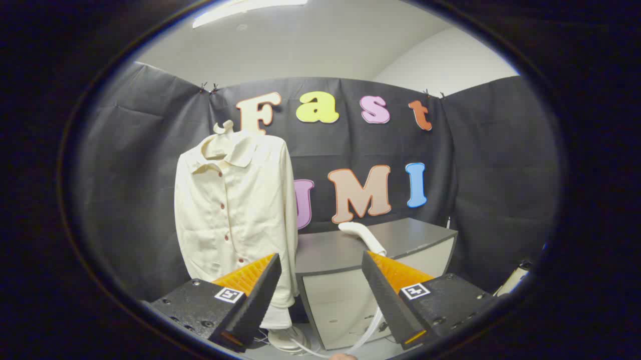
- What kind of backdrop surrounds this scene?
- Black fabric curtains
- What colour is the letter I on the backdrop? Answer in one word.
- Blue
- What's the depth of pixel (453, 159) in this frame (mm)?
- 934 mm.
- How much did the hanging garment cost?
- Can't tell from the photo
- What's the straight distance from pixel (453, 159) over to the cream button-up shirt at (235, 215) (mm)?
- 1386 mm.
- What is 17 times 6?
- It's 102
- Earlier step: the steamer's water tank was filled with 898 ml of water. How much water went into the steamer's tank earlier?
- The tank was filled with 898 ml of water.
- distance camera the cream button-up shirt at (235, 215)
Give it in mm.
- 386 mm.
